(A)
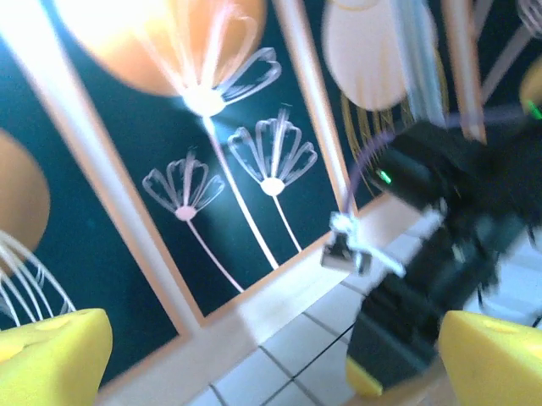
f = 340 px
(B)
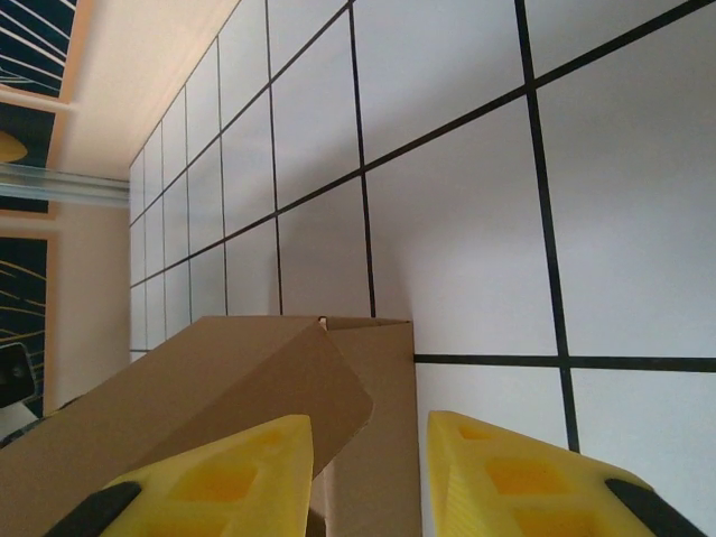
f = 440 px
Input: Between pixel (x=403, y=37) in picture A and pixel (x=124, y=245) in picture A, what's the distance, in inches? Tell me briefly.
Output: Straight line: 25.0in.
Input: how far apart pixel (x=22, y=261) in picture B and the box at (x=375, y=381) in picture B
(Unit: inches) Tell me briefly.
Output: Around 29.7in.
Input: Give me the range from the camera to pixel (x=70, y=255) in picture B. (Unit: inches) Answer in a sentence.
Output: It's 29.5in away.
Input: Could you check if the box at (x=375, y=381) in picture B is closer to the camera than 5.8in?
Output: no
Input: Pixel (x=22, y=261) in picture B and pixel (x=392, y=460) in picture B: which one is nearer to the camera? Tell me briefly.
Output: Pixel (x=392, y=460) in picture B.
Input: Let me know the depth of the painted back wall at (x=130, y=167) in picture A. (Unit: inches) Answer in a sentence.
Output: That's 17.1in.
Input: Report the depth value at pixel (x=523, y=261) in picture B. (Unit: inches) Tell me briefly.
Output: 6.4in or so.
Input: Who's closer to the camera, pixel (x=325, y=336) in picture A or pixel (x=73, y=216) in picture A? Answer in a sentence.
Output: It looks like pixel (x=73, y=216) in picture A is nearer.
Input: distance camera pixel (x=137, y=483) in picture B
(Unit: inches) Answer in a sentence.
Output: Its depth is about 2.5in.
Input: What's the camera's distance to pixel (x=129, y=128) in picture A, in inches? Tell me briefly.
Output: Around 16.8in.
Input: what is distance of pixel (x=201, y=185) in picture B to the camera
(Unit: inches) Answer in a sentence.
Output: It's about 17.6in away.
